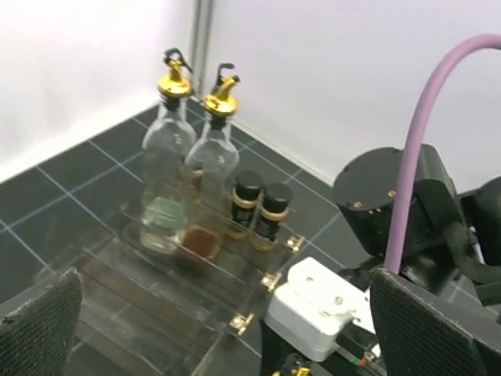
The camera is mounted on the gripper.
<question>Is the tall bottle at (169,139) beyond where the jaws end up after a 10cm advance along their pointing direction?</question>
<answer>yes</answer>
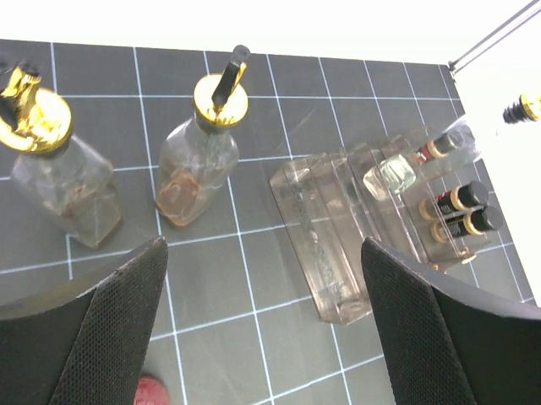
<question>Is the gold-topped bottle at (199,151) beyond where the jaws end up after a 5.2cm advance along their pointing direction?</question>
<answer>yes</answer>
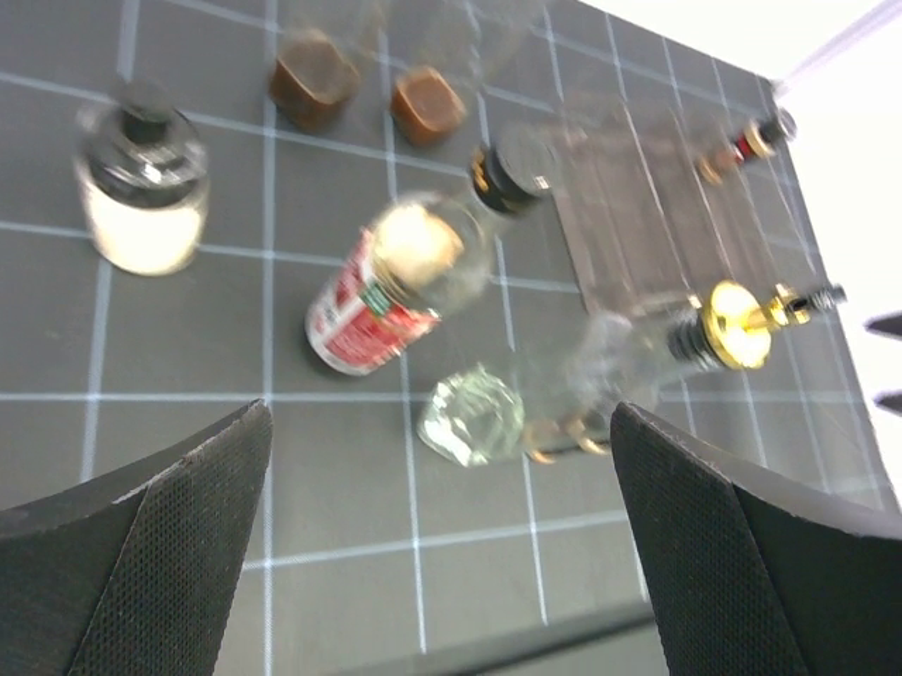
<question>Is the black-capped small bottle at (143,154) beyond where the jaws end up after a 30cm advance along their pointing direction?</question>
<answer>no</answer>
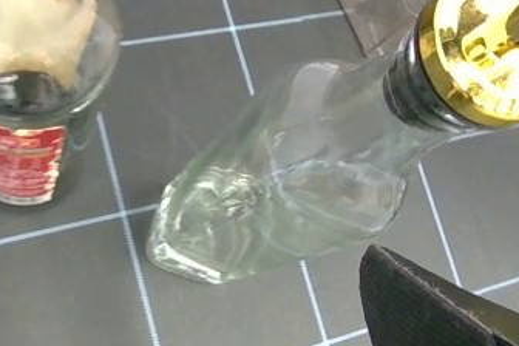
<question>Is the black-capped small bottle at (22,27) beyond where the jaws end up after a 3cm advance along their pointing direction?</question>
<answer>yes</answer>
